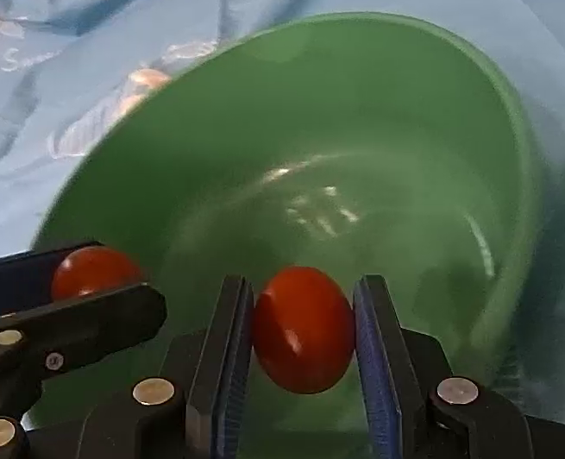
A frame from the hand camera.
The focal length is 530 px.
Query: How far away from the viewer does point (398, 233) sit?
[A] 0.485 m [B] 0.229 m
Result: [B]
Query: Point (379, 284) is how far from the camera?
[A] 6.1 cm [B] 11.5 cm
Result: [B]
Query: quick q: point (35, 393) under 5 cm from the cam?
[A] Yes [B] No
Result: [B]
